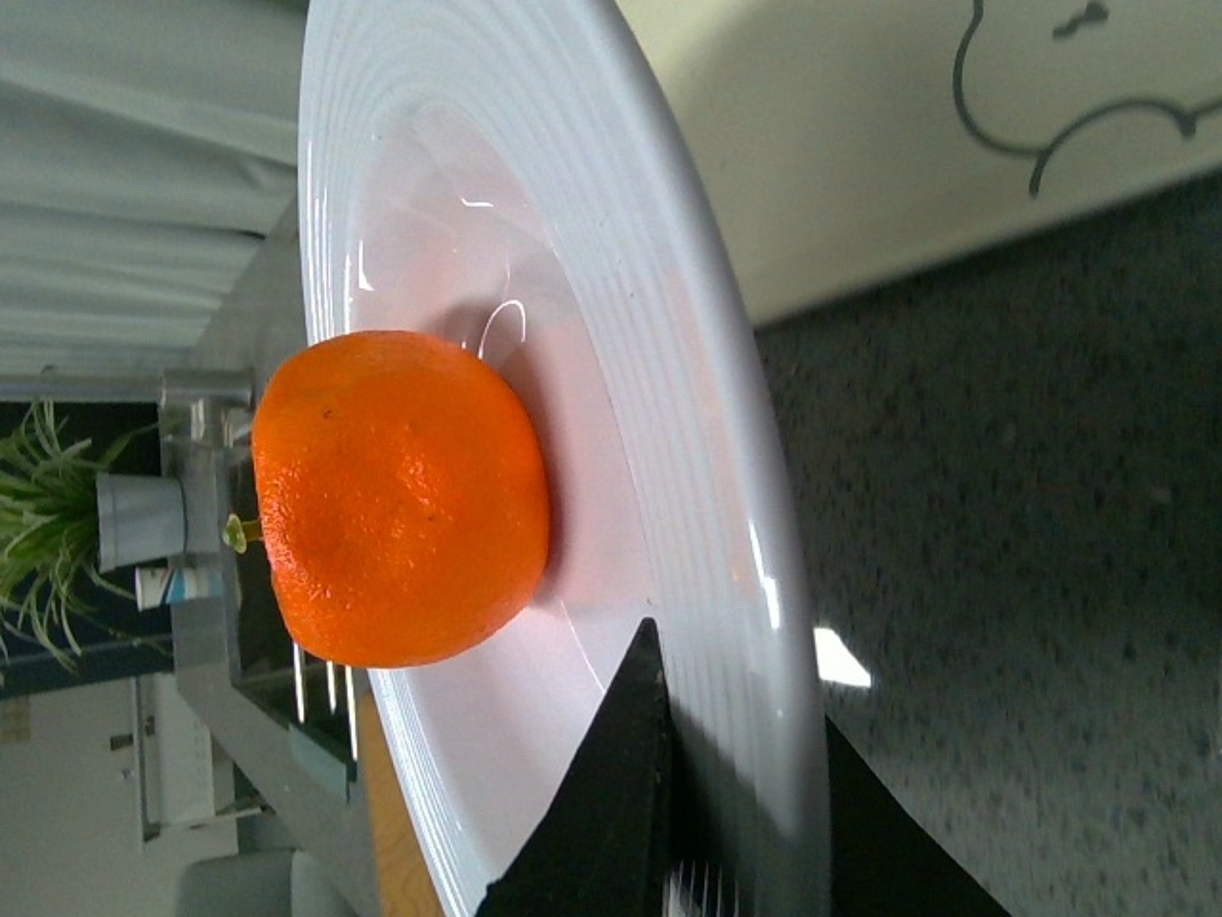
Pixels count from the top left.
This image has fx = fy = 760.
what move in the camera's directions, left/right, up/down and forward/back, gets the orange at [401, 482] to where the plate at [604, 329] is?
0.038 m right; 0.017 m up; 0.064 m back
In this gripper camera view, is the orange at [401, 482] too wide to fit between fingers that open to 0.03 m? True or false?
true
